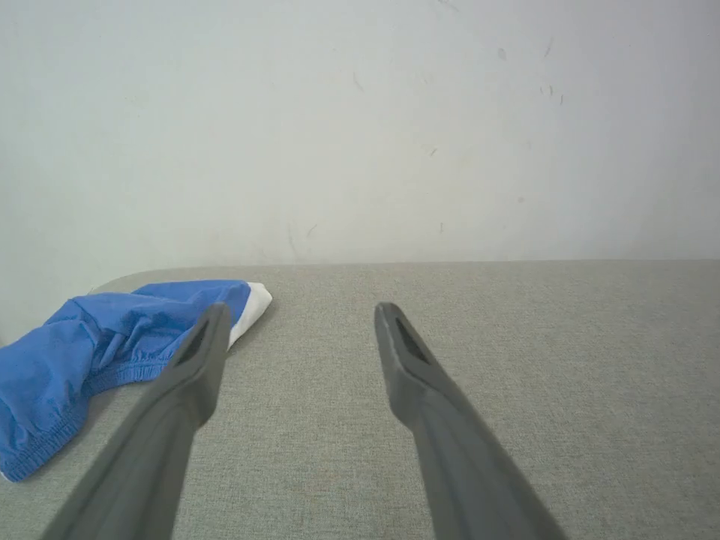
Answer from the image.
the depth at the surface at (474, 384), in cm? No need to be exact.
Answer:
31 cm
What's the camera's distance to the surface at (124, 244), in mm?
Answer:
657 mm
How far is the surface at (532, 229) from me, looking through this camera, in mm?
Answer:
678 mm
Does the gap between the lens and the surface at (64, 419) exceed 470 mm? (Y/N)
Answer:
N
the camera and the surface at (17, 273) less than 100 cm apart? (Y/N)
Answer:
Y
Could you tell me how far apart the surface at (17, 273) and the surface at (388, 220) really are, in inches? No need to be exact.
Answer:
30 in
